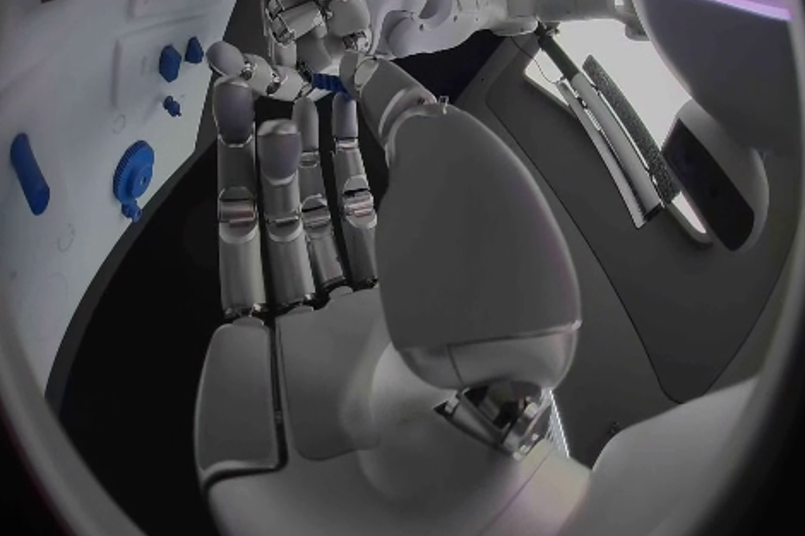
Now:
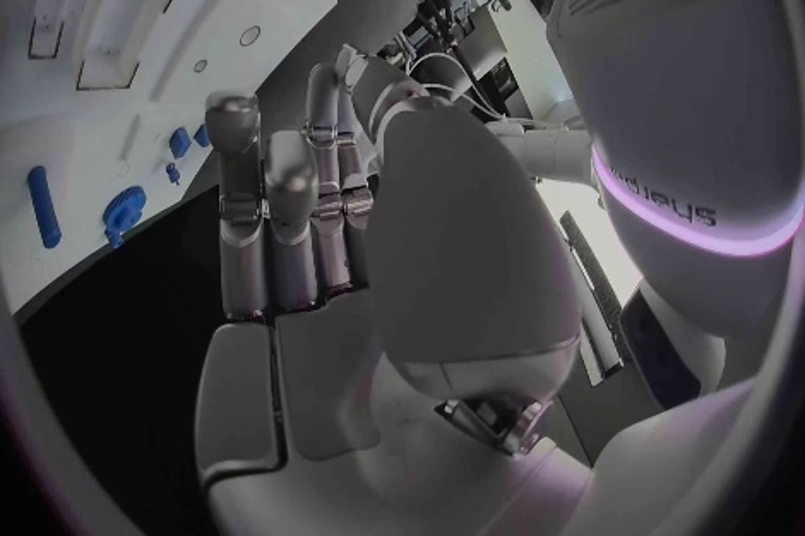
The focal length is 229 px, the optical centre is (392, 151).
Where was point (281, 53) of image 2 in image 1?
out of view
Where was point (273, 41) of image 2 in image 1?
out of view
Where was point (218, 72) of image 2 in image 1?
out of view
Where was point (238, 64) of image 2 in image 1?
out of view
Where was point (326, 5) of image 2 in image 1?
out of view
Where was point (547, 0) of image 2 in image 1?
out of view
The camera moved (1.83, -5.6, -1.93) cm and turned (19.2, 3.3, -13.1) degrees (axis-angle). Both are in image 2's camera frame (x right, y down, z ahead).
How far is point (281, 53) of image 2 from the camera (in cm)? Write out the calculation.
Same point in image 1: out of view, so can't triangulate
Depth ≈ 26.0 cm
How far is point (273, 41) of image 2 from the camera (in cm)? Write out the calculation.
Same point in image 1: out of view, so can't triangulate
Depth ≈ 22.0 cm
